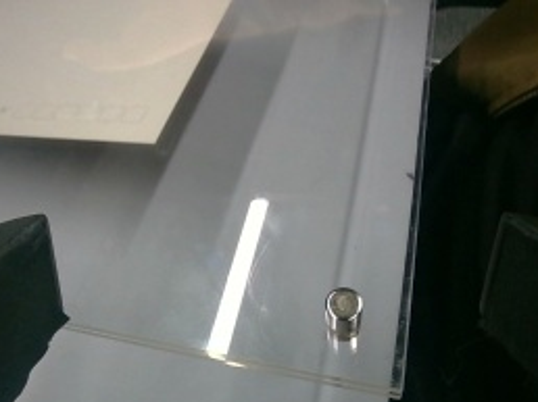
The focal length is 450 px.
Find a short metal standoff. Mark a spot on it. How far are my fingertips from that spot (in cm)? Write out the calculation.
Where the fingertips would meet: pixel (262, 230), depth: about 10.8 cm
Short metal standoff: pixel (343, 313), depth: about 15.6 cm
Ahead = object depth - fingertip depth = 15.6 - 10.8 = 4.8 cm
Right of the fingertips: about 3.0 cm
Down from the fingertips: about 2.6 cm
Straight-line distance = sqrt(ahead^2 + right^2 + down^2) = sqrt(4.8^2 + 3.0^2 + 2.6^2) = 6.2 cm
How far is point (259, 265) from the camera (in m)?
0.168
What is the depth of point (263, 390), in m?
0.143
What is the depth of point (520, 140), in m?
0.259
